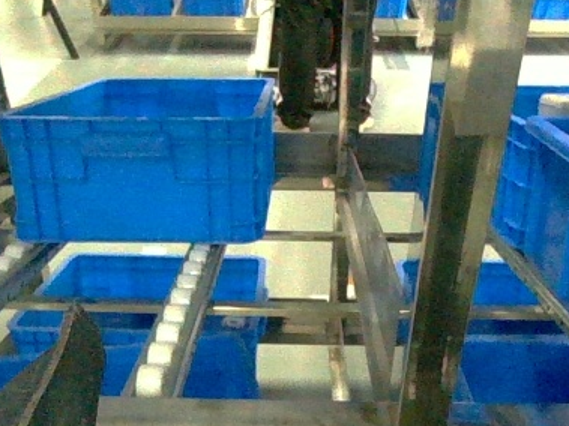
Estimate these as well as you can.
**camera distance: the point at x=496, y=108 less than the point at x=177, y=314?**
Yes.

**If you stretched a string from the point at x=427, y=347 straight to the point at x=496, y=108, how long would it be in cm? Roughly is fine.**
17 centimeters.

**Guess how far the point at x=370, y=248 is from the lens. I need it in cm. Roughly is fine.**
76 centimeters.

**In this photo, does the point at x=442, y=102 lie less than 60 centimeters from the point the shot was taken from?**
Yes.

